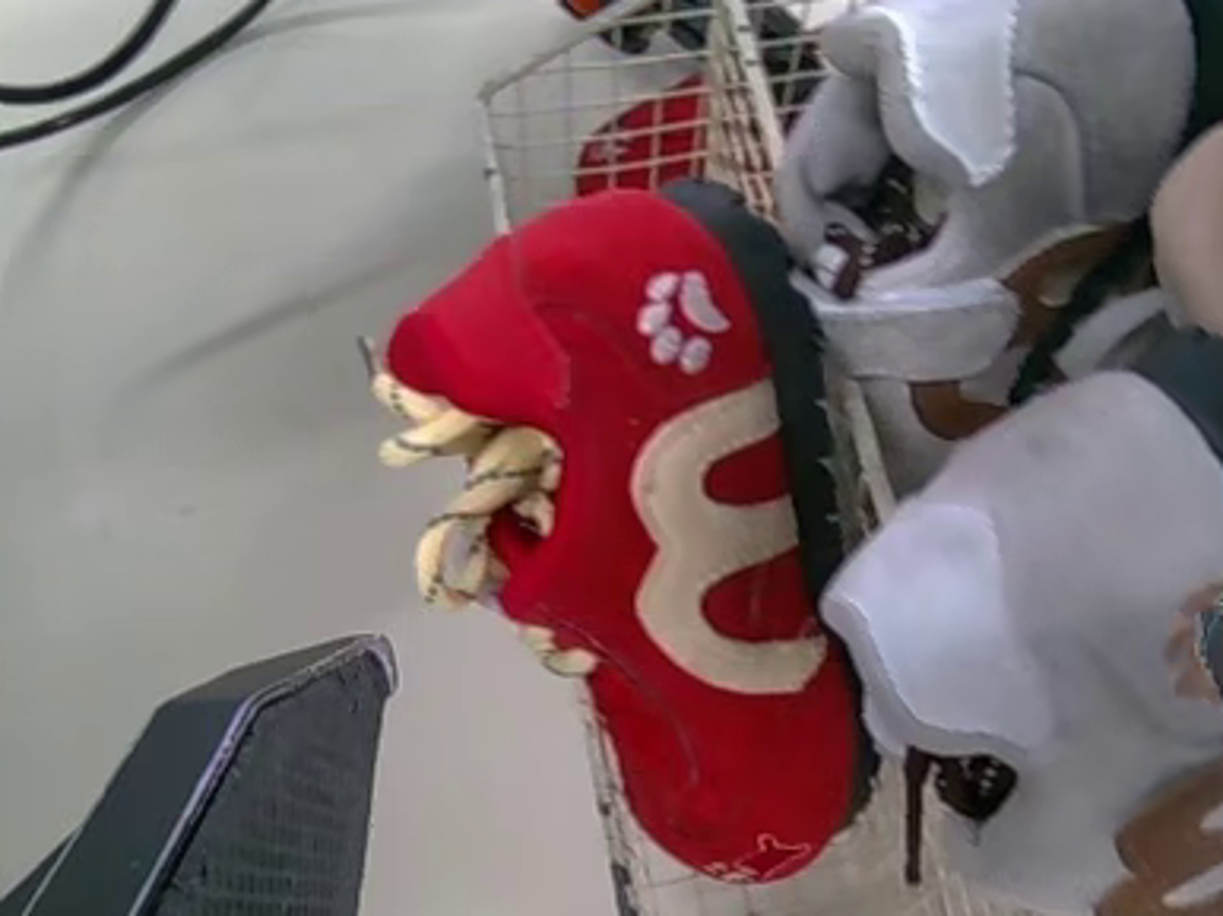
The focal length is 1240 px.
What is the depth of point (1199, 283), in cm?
18.4
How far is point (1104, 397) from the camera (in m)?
0.16
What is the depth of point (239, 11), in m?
0.45
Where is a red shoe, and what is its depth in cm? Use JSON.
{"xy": [638, 328], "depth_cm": 20.1}
